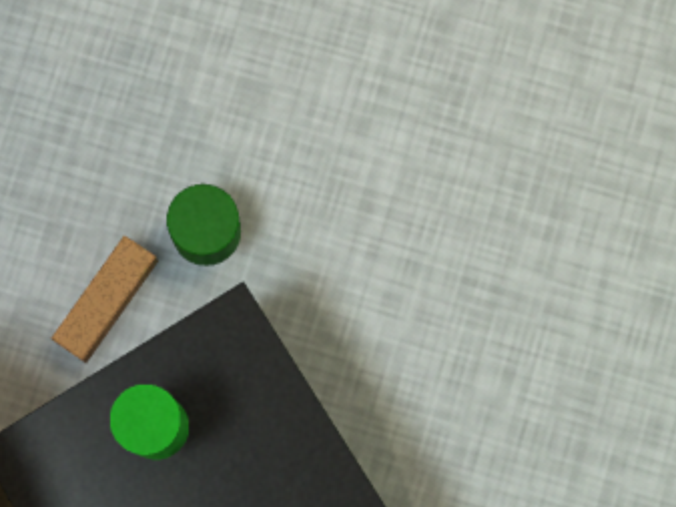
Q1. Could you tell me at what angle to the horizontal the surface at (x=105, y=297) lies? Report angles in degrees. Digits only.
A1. 0

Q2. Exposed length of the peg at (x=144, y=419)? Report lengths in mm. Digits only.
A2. 45

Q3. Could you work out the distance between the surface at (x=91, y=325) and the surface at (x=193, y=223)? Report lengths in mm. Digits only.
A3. 58

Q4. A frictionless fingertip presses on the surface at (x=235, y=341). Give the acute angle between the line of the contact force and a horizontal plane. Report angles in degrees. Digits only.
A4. 90

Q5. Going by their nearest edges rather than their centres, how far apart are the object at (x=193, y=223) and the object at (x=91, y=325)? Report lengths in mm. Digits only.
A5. 9

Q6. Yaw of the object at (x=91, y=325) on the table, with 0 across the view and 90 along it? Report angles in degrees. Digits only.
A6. 56

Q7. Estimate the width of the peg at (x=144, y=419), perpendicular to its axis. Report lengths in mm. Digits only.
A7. 23

